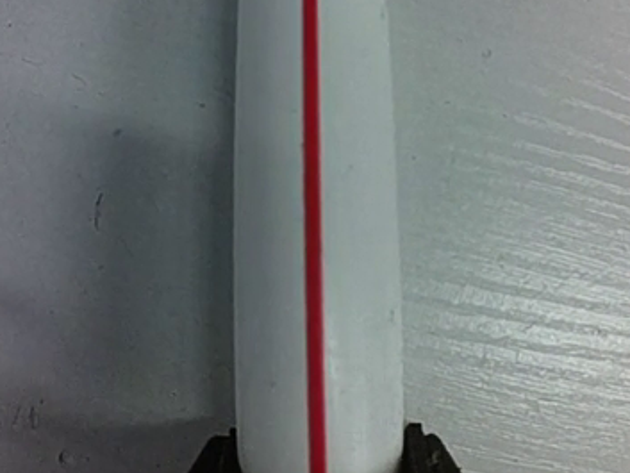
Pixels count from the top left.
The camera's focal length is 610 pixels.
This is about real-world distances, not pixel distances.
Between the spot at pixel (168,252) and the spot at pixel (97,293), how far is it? ~0.016 metres
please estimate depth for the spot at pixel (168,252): ~0.108 metres
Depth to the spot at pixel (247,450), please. ~0.090 metres
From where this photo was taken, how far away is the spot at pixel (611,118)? ~0.106 metres
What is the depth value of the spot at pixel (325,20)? ~0.103 metres
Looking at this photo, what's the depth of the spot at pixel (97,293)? ~0.108 metres
